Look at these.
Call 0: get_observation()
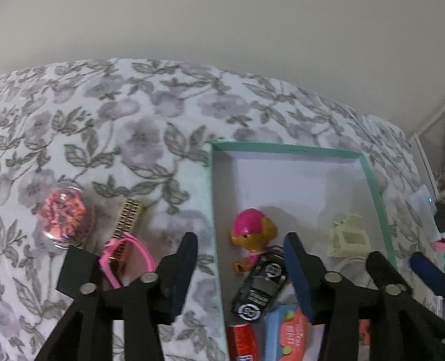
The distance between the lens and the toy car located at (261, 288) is 151 mm.
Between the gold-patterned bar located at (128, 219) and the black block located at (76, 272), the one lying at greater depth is the gold-patterned bar.
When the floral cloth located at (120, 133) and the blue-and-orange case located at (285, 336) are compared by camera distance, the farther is the floral cloth.
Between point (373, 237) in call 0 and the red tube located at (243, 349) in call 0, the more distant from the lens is point (373, 237) in call 0.
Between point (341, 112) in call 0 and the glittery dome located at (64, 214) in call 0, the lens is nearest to the glittery dome located at (64, 214) in call 0.
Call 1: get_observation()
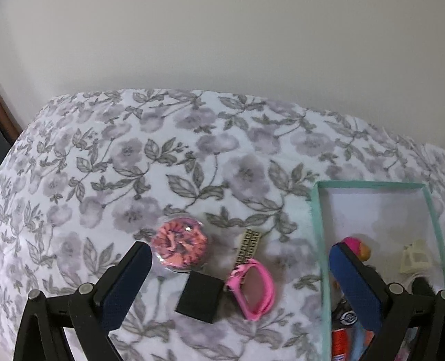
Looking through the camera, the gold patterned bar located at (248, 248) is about 230 mm away.
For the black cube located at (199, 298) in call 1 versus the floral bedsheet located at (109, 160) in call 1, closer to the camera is the black cube.
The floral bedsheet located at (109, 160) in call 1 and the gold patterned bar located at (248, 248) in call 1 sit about 274 mm from each other.
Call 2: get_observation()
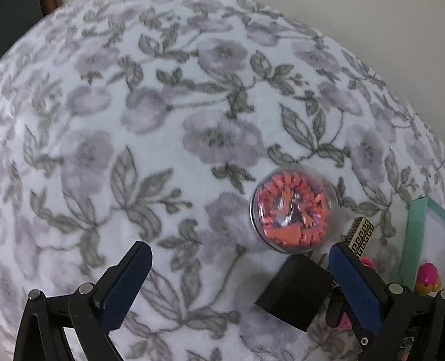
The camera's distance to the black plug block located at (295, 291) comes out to 128 mm.
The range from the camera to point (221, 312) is 143 mm.
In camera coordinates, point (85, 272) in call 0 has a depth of 150 mm.
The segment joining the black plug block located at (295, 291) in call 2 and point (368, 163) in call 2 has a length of 166 mm.
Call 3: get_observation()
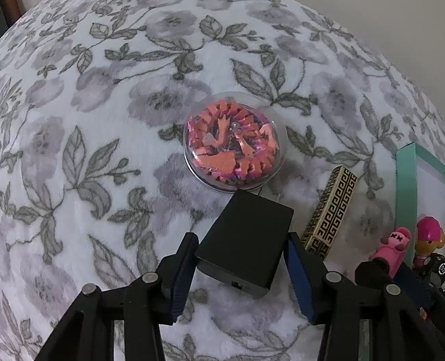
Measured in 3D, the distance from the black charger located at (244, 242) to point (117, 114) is 143 mm.
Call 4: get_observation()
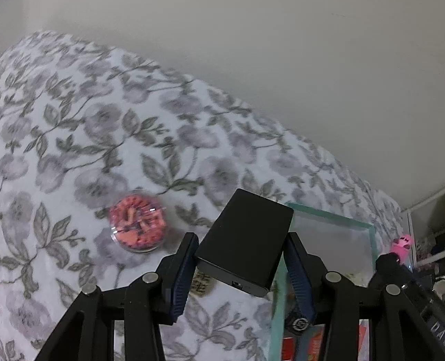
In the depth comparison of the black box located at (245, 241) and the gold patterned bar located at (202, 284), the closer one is the black box.
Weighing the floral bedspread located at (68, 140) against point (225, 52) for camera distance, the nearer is the floral bedspread located at (68, 140).
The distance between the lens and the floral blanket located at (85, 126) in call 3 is 150 mm.
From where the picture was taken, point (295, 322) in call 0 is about 158 mm away.
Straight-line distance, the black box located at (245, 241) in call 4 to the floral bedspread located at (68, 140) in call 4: 285 mm.
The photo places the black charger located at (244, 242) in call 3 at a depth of 104 mm.
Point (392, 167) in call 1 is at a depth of 294 mm.
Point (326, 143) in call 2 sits 199 mm from the camera.
